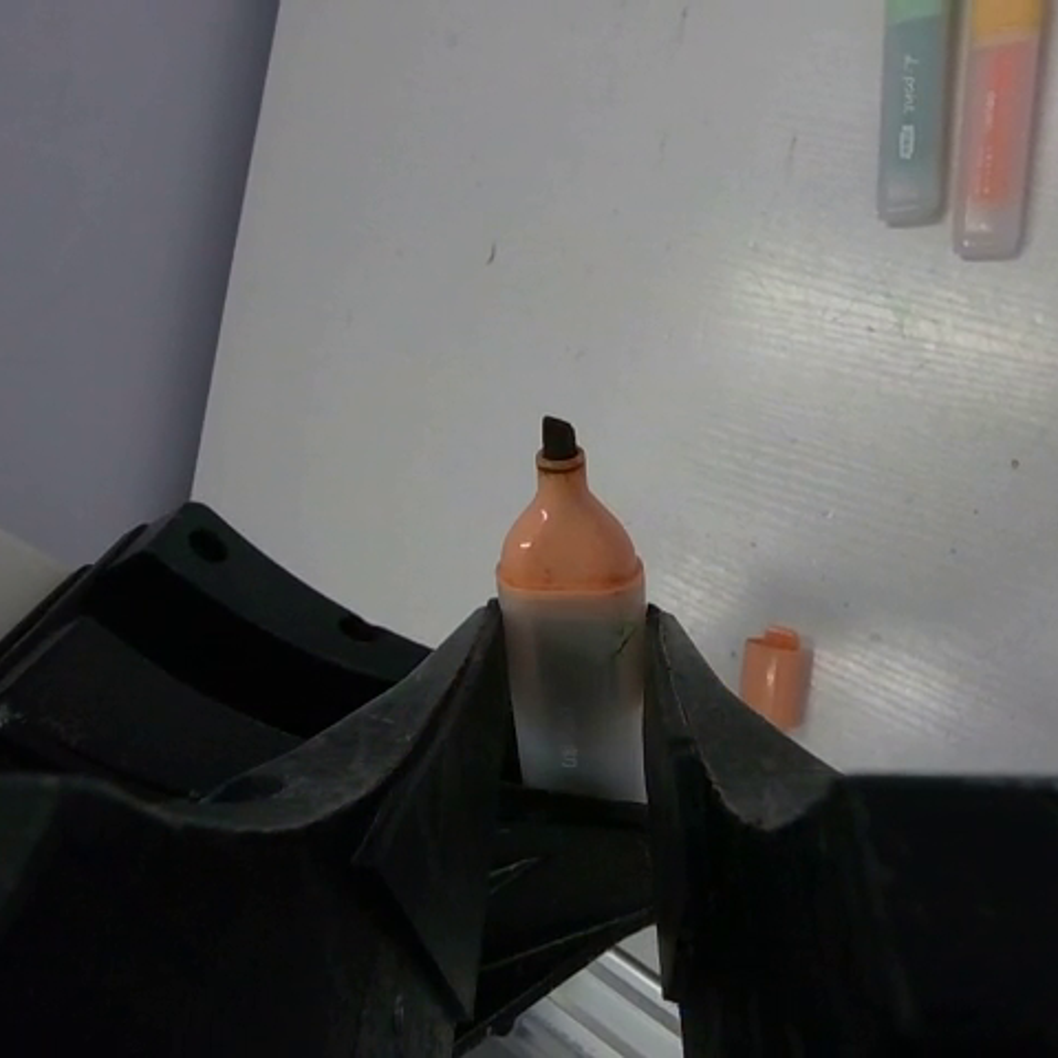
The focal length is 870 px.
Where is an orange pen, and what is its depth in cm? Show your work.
Location: (981, 155)
Opposite edges: (963, 126), (1029, 132)
Span in pixels = √((1029 − 963)² + (132 − 126)²) = 66 px
Physical span ≈ 2.3 cm
Depth = focal length × physical span ÷ span in pixels = 870 × 2.3 ÷ 66 = 30.3 cm
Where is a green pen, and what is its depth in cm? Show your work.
Location: (929, 60)
Opposite edges: (883, 111), (947, 114)
Span in pixels = √((947 − 883)² + (114 − 111)²) = 64 px
Physical span ≈ 2.4 cm
Depth = focal length × physical span ÷ span in pixels = 870 × 2.4 ÷ 64 = 32.6 cm
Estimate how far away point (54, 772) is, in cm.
12.2
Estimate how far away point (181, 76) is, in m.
0.539
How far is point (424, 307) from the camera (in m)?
0.484
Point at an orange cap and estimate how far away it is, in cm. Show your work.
Location: (776, 662)
Opposite edges: (741, 677), (810, 677)
Span in pixels = 810 − 741 = 69 px
Physical span ≈ 3.0 cm
Depth = focal length × physical span ÷ span in pixels = 870 × 3.0 ÷ 69 = 37.8 cm
